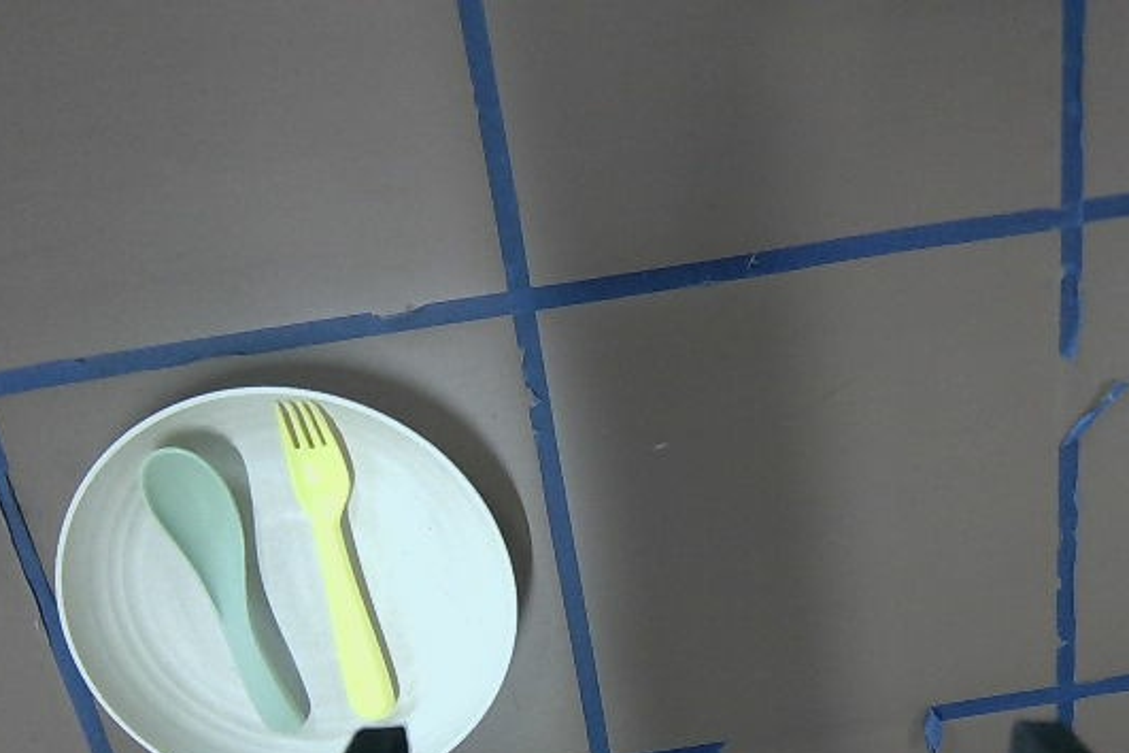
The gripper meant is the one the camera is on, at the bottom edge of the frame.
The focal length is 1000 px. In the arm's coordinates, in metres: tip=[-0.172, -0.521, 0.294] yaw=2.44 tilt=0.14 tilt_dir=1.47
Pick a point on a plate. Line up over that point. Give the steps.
Plate: at (451, 609)
Going straight down, the gripper lands at: (624, 386)
Gap right in the picture ≈ -0.082 m
Gap up in the picture ≈ -0.102 m
Picture right, in the arm's axes = (cos(yaw), sin(yaw)) = (cos(2.44), sin(2.44)) = (-0.764, 0.645)
Picture up, in the arm's axes = (-sin(yaw), cos(yaw)) = (-0.645, -0.764)
Move = gap right × picture right + gap up × picture up = -0.082 × (-0.764, 0.645) + (-0.102) × (-0.645, -0.764) = (0.128, 0.025) m
Goal = tip + move = (-0.172, -0.521) + (0.128, 0.025) = (-0.044, -0.496) m
Distance to move = √(0.128² + 0.025²) = 0.130 m
Lined up before the move (within 0.02 m)? 0.130 ≥ 0.02, so no
